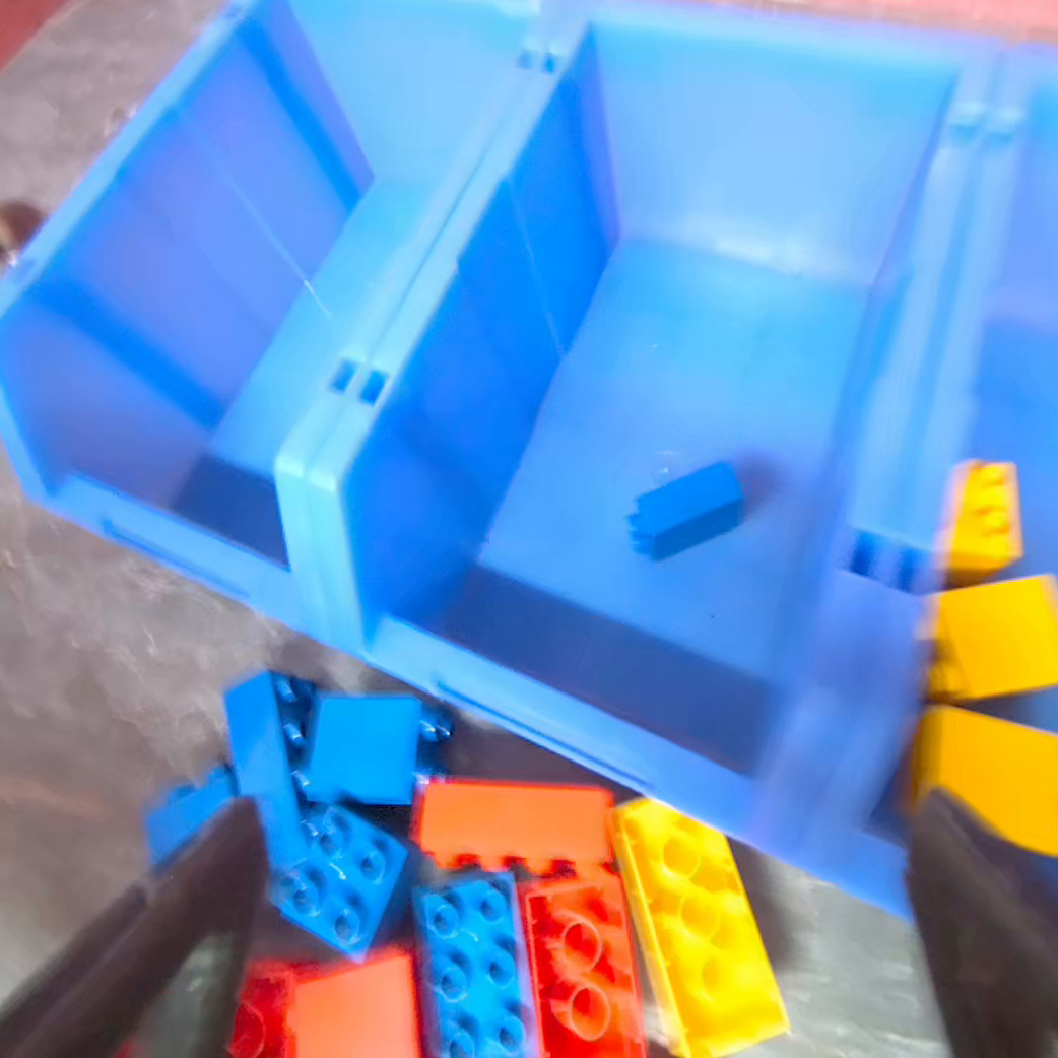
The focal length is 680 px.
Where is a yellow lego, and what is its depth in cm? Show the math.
Pixel: (716, 988)
Edge pixels: (643, 940), (749, 907)
Apparent size = sqrt((749 - 643)^2 + (940 - 907)^2) = 111 px
True size ≈ 3.5 cm
Depth = focal length * true size / apparent size = 680 * 3.5 / 111 = 21.4 cm
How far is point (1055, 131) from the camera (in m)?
0.225
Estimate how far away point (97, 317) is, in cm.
27.1
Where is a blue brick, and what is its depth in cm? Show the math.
Pixel: (465, 916)
Edge pixels: (425, 980), (529, 967)
Apparent size = sqrt((529 - 425)^2 + (980 - 967)^2) = 105 px
True size ≈ 3.3 cm
Depth = focal length * true size / apparent size = 680 * 3.3 / 105 = 21.4 cm
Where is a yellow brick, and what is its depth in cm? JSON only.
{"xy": [1007, 633], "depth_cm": 22.1}
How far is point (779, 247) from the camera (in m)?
0.318
